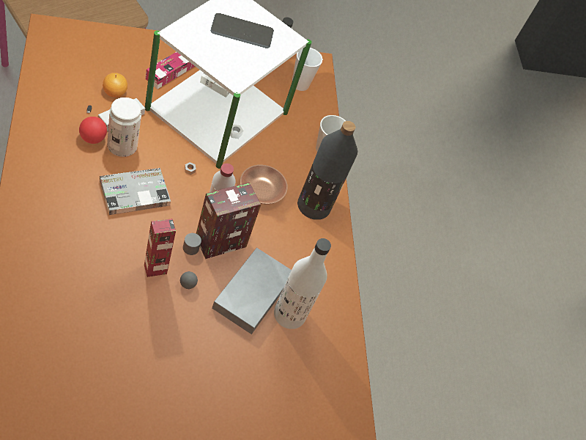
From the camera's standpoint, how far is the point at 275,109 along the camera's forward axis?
86.93 inches

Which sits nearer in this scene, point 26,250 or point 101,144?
point 26,250

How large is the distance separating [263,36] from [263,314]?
2.205 ft

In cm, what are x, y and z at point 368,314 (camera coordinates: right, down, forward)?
(27.9, 35.3, 303.5)

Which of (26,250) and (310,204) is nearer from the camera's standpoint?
(26,250)

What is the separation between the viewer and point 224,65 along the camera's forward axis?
1898 millimetres

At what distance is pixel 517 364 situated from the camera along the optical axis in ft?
10.052

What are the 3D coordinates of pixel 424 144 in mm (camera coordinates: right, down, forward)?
(580, -334, 3597)

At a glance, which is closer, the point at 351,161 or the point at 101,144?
the point at 351,161

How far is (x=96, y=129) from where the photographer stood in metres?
1.970

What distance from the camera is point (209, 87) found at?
7.202 ft

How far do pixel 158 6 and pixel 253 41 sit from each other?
6.205 ft

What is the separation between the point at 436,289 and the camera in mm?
3173

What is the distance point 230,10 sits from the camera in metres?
2.008

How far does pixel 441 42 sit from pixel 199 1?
1193 millimetres

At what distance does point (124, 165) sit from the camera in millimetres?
2003

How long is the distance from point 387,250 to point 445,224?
31.2 centimetres
